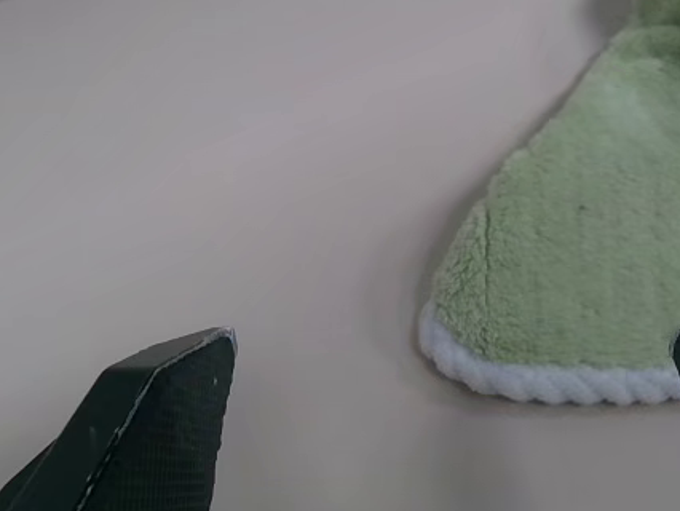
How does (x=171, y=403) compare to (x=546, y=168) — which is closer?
(x=171, y=403)

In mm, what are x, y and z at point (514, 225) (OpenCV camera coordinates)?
(51, -9, 182)

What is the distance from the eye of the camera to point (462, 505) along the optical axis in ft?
0.464

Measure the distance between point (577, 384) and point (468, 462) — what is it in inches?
1.38

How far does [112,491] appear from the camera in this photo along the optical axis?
0.063m

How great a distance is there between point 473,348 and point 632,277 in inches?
2.03

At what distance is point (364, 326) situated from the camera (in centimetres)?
18.1

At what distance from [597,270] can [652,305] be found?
0.058 feet

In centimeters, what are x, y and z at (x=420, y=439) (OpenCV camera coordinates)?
(2.0, 4.6, 15.4)

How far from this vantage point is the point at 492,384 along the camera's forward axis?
16.0 centimetres

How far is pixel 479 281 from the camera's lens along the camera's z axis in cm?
17.8

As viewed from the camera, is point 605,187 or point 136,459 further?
point 605,187

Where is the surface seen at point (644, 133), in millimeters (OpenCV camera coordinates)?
(100, -40, 200)

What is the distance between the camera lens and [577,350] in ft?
0.529

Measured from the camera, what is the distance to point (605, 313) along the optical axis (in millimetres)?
167

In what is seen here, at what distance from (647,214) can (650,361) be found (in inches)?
1.98

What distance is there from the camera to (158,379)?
75mm

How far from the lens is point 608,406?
151 millimetres

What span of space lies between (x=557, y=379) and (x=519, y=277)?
0.033 meters
